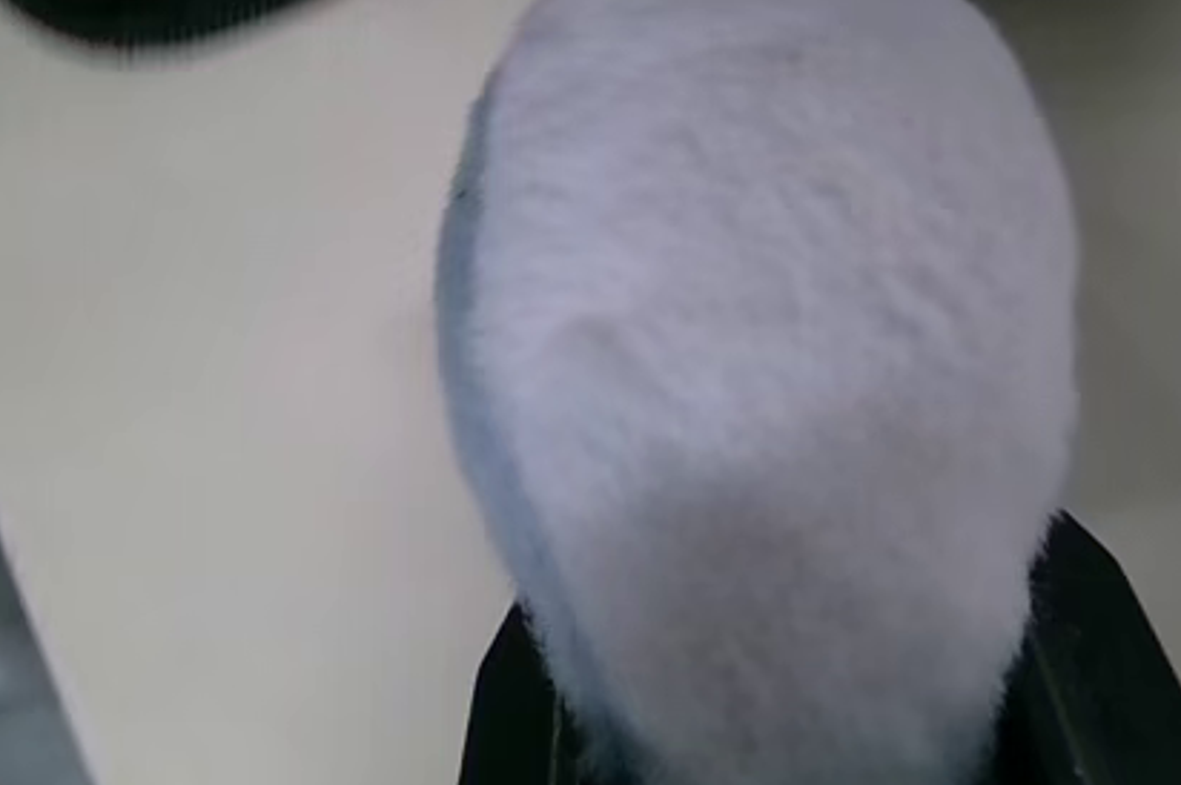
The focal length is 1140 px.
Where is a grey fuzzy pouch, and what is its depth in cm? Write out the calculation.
Pixel: (752, 373)
Endpoints: (453, 435), (1072, 422)
Apparent size = √((1072 - 453)² + (435 - 422)²) = 619 px
Actual size ≈ 3.6 cm
Distance from the camera = focal length × actual size / apparent size = 1140 × 3.6 / 619 = 6.6 cm
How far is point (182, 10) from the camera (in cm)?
13.9
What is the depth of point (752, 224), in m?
0.062
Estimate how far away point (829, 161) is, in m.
0.063
